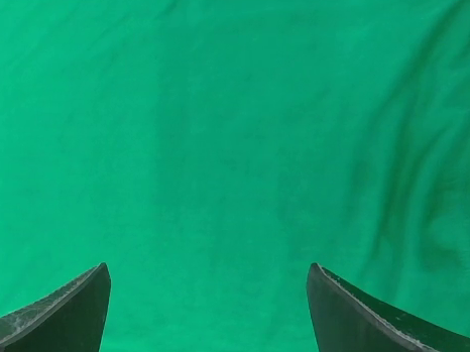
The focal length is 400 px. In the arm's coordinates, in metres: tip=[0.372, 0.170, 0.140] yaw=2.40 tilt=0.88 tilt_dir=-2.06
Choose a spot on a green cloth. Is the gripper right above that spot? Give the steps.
Green cloth: pixel (204, 135)
Going straight down, the gripper lands at: (260, 249)
Error right in the picture ≈ -0.038 m
Error up in the picture ≈ 0.077 m
Picture right, in the arm's axes = (cos(yaw), sin(yaw)) = (cos(2.40), sin(2.40)) = (-0.737, 0.675)
Picture up, in the arm's axes = (-sin(yaw), cos(yaw)) = (-0.675, -0.737)
Move = error right × picture right + error up × picture up = -0.038 × (-0.737, 0.675) + 0.077 × (-0.675, -0.737) = (-0.024, -0.082) m
Goal = tip + move = (0.372, 0.170) + (-0.024, -0.082) = (0.348, 0.088) m
Distance to move = √((-0.024)² + (-0.082)²) = 0.085 m
Lined up (within 0.02 m)? 0.085 ≥ 0.02, so no
